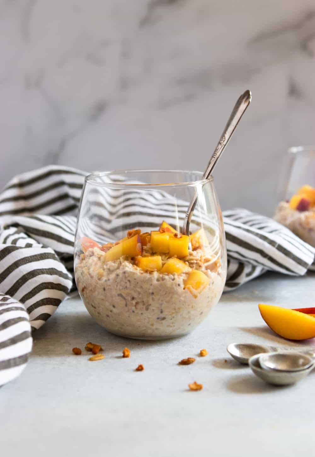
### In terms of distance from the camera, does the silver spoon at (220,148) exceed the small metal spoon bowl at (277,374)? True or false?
true

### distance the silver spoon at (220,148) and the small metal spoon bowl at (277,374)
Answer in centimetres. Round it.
15

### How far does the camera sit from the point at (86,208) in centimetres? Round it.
51

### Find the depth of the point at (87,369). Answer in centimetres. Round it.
46

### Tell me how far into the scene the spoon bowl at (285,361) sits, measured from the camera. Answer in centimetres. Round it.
45

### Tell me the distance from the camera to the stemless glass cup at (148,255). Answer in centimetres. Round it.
49

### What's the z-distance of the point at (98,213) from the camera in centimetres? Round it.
51

